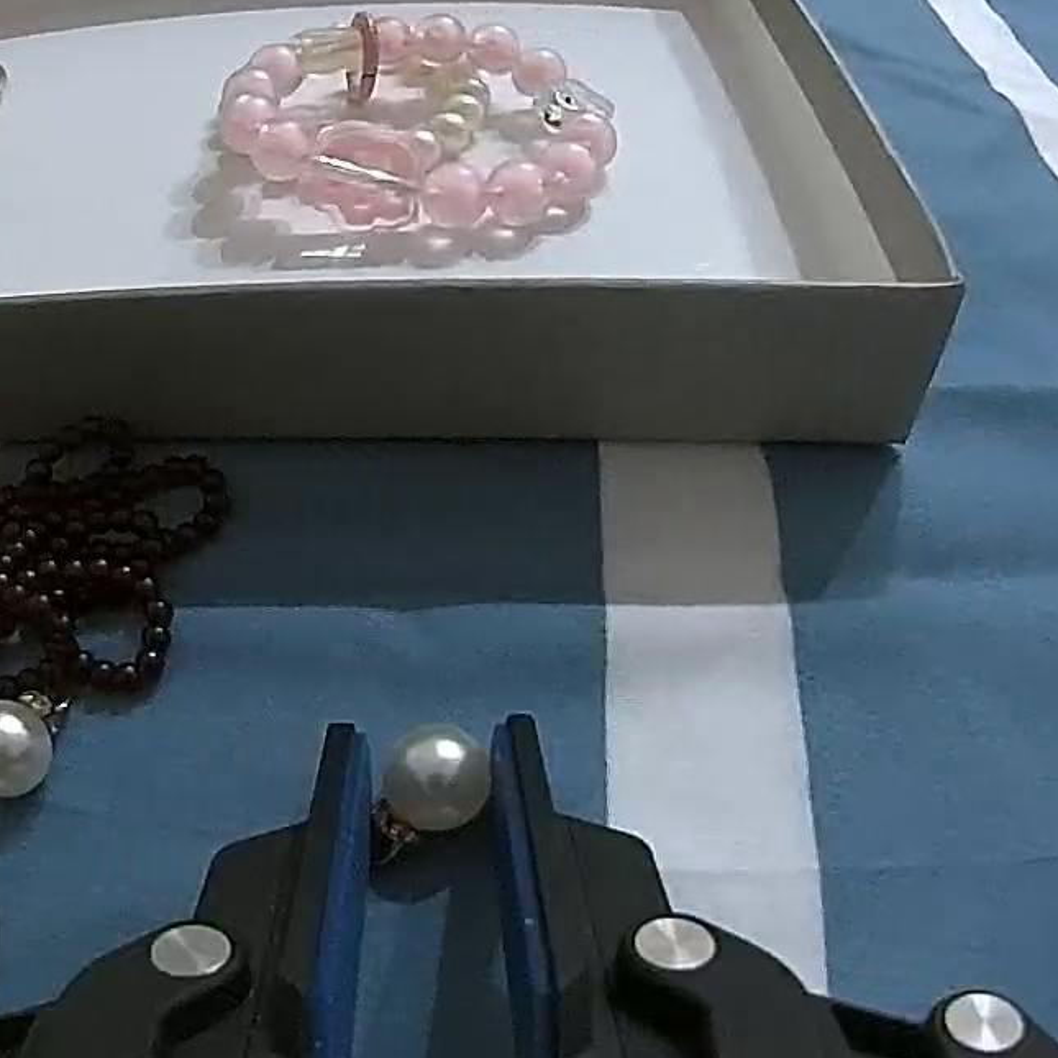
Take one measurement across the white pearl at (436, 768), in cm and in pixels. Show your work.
Actual size ≈ 1.3 cm
Edge pixels: (436, 725), (436, 832)
Size in the image = 832 - 725 = 107 px
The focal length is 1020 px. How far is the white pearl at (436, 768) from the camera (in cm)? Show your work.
Distance = focal length × actual size / size in the image = 1020 × 1.3 / 107 = 12.4 cm
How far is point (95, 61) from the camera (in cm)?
26.8
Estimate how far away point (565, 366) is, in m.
0.15
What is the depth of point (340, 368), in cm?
15.2
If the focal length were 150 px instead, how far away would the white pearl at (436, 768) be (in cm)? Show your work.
Distance = focal length × actual size / size in the image = 150 × 1.3 / 107 = 1.8 cm
